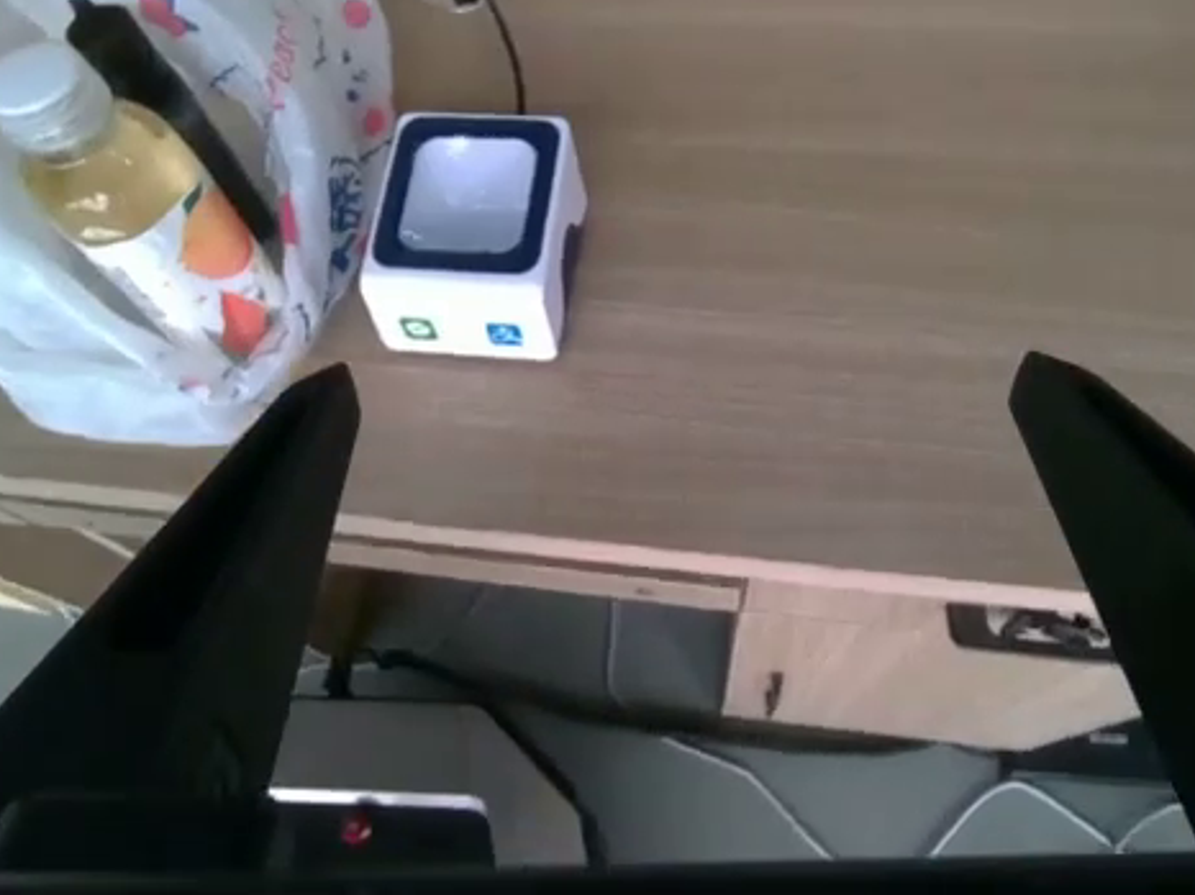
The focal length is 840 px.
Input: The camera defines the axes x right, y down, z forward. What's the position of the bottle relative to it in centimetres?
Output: -19.5, -9.7, 32.9
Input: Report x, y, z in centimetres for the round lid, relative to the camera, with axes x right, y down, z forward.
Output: -20.3, -12.0, 29.8
